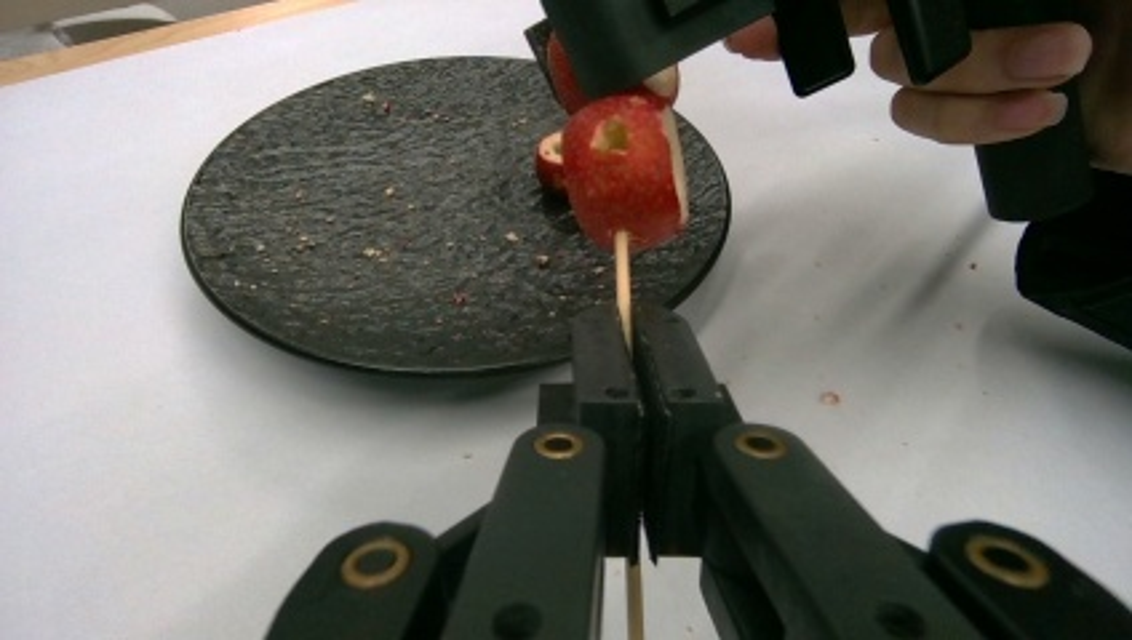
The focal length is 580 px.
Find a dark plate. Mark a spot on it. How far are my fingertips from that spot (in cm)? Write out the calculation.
Where the fingertips would meet: at (618, 353), depth ≈ 11.2 cm
Dark plate: at (388, 252), depth ≈ 21.4 cm
Forward = object depth - fingertip depth = 21.4 - 11.2 = 10.2 cm
Right of the fingertips ≈ -7.6 cm
Down from the fingertips ≈ -3.2 cm
Total distance = sqrt(forward^2 + right^2 + down^2) = sqrt(10.2^2 + (-7.6)^2 + (-3.2)^2) = 13.1 cm
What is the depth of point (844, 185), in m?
0.28
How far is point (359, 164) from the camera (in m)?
0.25
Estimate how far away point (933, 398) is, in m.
0.19
